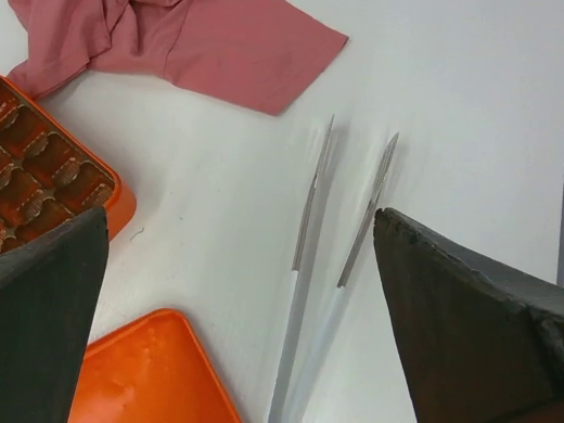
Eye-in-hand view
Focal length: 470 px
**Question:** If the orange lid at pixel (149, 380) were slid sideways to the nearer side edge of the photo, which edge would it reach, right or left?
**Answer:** Left

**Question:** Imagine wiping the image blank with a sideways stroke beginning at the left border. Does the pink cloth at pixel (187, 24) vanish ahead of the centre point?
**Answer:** Yes

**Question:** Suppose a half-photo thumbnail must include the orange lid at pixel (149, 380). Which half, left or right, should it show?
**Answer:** Left

